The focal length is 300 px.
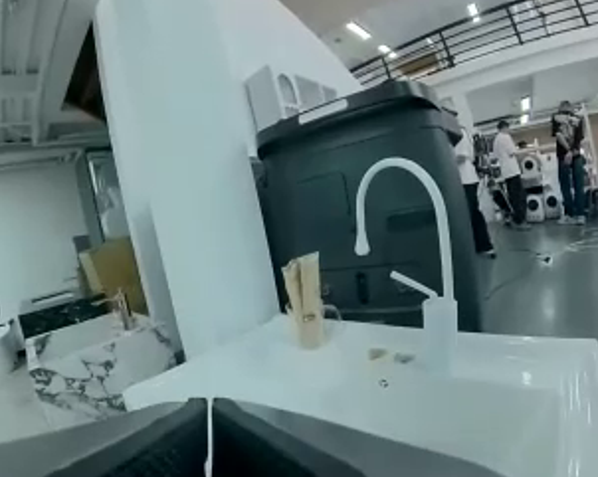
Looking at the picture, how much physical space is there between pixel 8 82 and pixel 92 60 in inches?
32.41

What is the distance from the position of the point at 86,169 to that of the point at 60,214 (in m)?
1.534

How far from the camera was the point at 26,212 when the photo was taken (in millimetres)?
2643

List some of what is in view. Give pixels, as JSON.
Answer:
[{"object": "white counter", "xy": [501, 396]}]

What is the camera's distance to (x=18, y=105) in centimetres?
207.0

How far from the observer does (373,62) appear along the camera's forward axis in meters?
5.120

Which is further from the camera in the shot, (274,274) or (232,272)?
(274,274)

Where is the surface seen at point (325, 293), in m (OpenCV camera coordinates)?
(0.078, 0.157, 0.863)

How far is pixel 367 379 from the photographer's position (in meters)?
0.510

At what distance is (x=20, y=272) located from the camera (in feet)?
8.317

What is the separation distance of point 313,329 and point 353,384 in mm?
162

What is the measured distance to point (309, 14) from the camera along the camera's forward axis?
521.3 centimetres

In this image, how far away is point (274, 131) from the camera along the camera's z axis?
789 mm

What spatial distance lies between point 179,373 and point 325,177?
0.603 m

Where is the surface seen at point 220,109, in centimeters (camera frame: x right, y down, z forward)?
(-20.6, -36.8, 79.2)

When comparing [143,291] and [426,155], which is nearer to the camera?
[426,155]

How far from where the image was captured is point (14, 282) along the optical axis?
2470 mm
